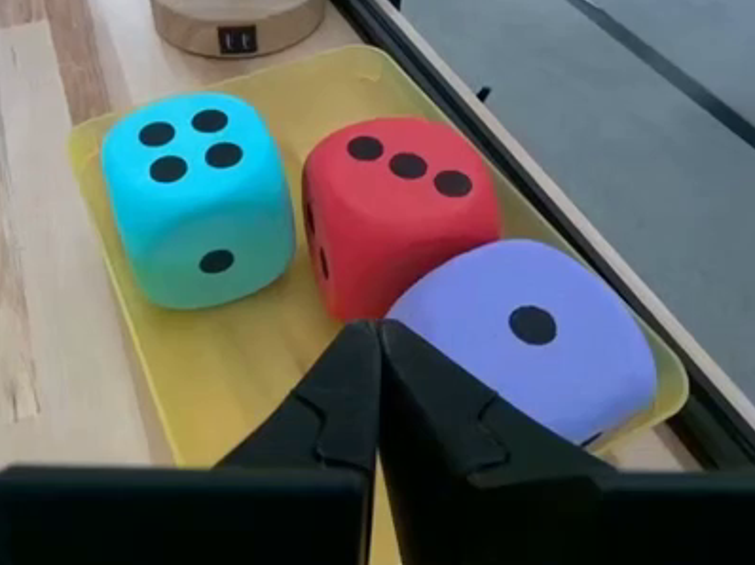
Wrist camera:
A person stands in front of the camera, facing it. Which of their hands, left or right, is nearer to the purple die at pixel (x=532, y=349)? left
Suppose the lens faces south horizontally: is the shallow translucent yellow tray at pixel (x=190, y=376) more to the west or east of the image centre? east
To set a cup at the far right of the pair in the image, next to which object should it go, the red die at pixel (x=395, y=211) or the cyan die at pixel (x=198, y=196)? the red die
